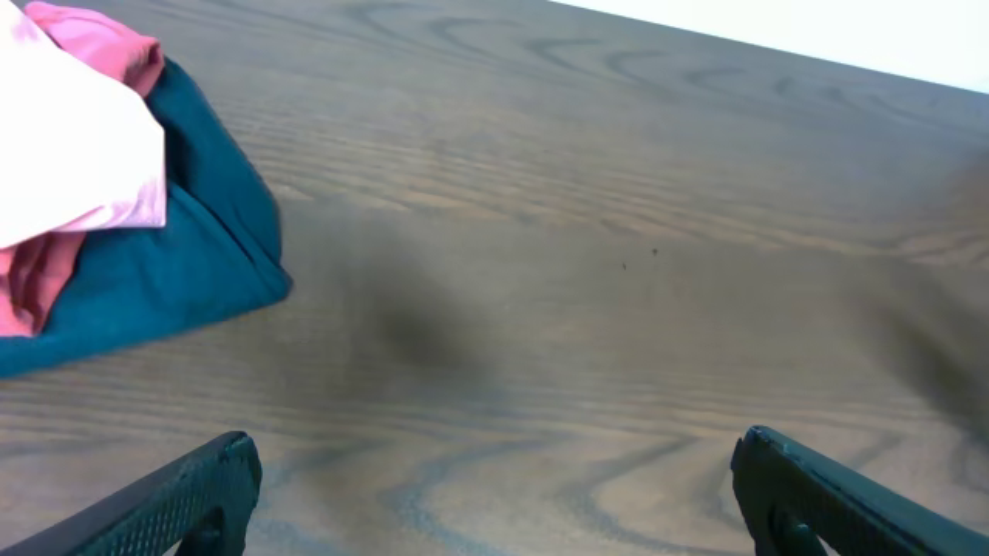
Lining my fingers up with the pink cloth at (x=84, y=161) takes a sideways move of 19.8cm left.
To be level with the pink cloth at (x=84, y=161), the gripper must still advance 16.7cm.
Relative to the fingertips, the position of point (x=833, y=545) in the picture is lower.
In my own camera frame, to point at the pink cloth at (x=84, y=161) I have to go up.
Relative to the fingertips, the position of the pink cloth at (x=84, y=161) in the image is higher.
